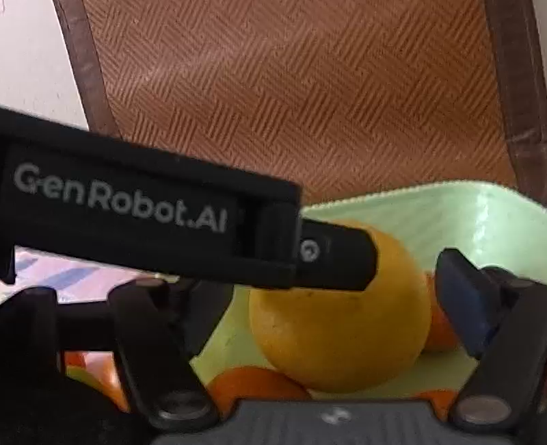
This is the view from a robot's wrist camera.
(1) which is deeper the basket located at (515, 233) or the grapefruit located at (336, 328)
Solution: That's the basket.
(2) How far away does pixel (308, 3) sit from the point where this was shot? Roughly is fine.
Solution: Roughly 13 in from the viewpoint.
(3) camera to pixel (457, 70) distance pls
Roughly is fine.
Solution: Around 13 in.
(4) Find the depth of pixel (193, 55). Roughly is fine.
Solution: 15 in.
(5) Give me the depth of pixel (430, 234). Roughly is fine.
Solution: Its depth is about 10 in.
